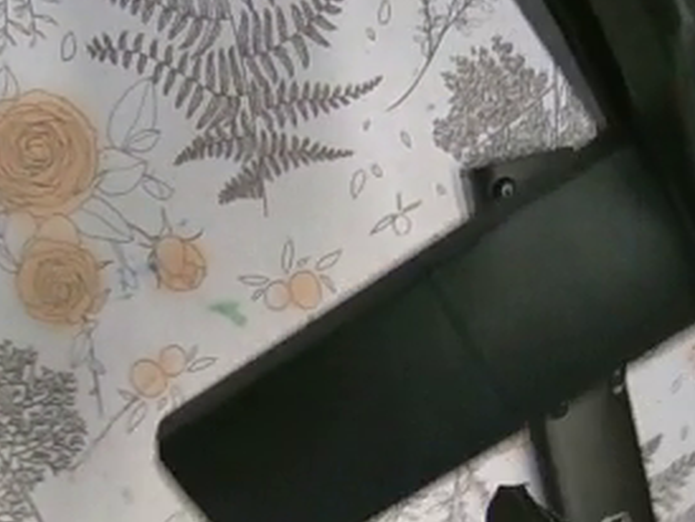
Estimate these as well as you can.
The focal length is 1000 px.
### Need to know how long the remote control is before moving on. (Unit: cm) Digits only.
9.3

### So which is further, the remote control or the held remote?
held remote

